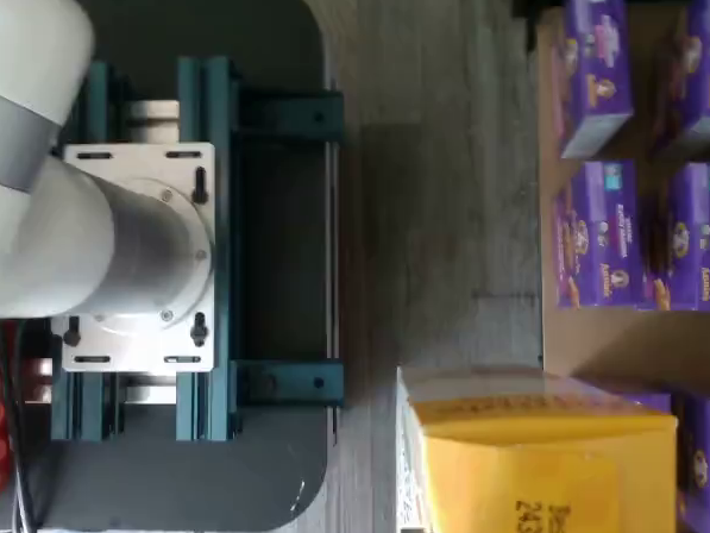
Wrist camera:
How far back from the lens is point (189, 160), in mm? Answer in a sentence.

The camera sees point (189, 160) at a depth of 601 mm.

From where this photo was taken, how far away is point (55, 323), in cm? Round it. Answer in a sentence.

The distance between the lens and point (55, 323) is 61 cm.

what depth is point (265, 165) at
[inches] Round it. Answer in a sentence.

The distance from the camera to point (265, 165) is 26 in.

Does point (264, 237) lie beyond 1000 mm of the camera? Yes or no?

no

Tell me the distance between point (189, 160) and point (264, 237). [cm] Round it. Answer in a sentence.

The distance of point (189, 160) from point (264, 237) is about 10 cm.

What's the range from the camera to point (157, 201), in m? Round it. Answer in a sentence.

Point (157, 201) appears at a camera distance of 0.57 m.

